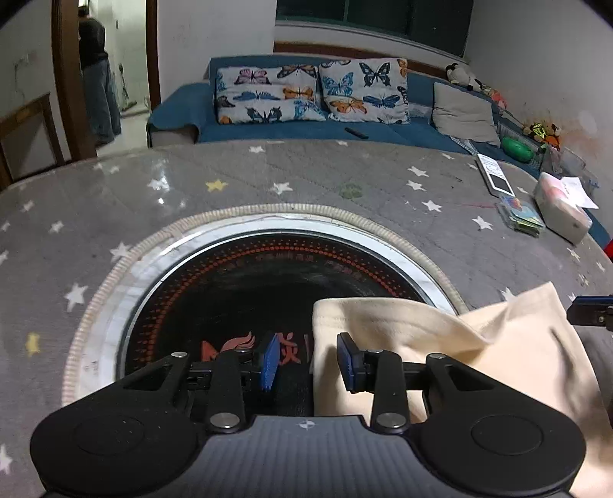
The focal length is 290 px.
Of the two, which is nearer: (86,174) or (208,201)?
(208,201)

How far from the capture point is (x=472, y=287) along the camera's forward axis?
0.790 ft

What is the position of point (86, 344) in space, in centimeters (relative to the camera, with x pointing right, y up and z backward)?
(-16.4, -5.6, -15.8)

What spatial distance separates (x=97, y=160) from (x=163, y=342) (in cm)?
39.3

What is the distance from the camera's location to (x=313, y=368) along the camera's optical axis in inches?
6.71

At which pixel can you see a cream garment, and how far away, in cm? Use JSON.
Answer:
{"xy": [510, 353], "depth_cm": 17.9}

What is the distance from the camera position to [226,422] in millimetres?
59

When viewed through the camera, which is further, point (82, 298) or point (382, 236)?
point (382, 236)

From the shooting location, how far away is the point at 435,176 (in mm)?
412

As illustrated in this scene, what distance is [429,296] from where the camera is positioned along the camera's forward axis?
0.227 metres

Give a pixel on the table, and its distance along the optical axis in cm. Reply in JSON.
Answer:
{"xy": [307, 176], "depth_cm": 34.9}

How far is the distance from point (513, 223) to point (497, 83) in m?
2.593

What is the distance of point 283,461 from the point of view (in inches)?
1.86

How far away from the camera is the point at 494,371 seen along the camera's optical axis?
0.549 feet

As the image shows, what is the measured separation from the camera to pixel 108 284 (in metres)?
0.199

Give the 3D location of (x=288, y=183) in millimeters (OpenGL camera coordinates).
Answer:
(-24, 104, -333)

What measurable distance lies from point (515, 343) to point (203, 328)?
9.68 inches

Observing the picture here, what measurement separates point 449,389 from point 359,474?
4.0 centimetres

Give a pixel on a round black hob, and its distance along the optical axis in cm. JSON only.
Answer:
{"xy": [268, 291], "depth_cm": 21.9}
